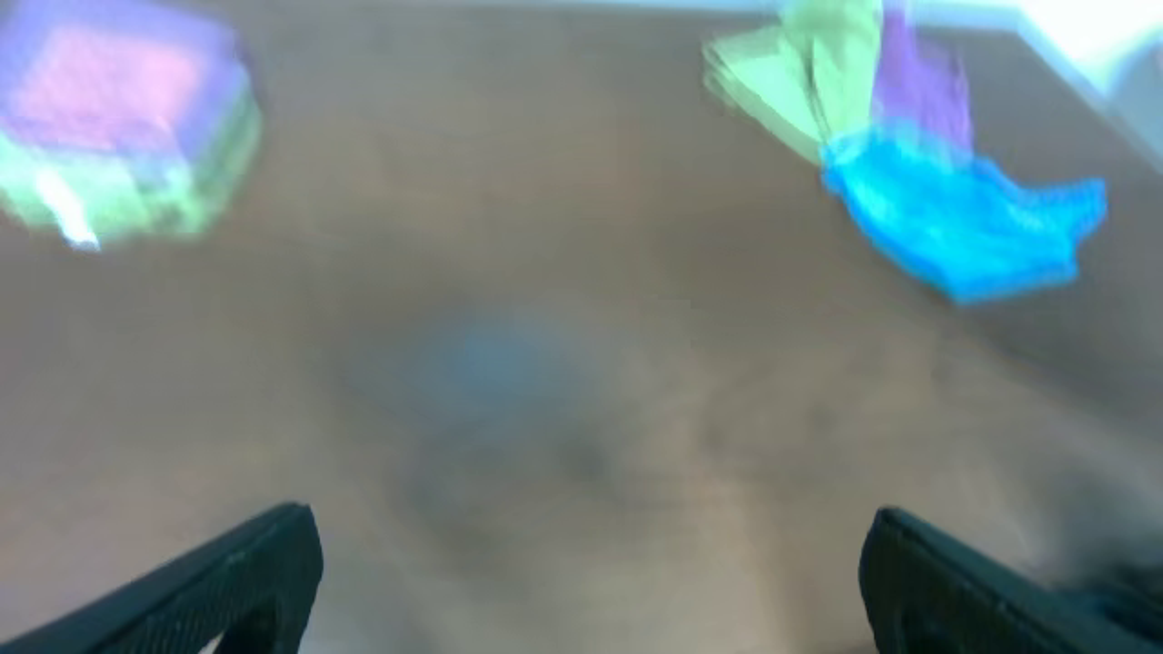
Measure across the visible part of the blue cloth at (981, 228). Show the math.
Real size ≈ 26.6 cm
Endpoints: (827, 186), (1072, 253)
Apparent size = sqrt((1072 - 827)^2 + (253 - 186)^2) = 254 px
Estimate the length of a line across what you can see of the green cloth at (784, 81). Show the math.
Real size ≈ 19.5 cm
Endpoints: (707, 81), (873, 81)
Apparent size = 873 - 707 = 166 px
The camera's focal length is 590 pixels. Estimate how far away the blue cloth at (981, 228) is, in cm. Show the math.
Distance = focal length * real size / apparent size = 590 * 26.6 / 254 = 61.8 cm
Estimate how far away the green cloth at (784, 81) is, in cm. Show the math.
Distance = focal length * real size / apparent size = 590 * 19.5 / 166 = 69.3 cm
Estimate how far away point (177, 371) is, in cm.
37.6
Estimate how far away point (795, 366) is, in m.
0.48
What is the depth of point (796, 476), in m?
0.43
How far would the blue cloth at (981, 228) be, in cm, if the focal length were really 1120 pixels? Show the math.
Distance = focal length * real size / apparent size = 1120 * 26.6 / 254 = 117.3 cm
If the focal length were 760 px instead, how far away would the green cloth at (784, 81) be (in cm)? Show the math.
Distance = focal length * real size / apparent size = 760 * 19.5 / 166 = 89.3 cm
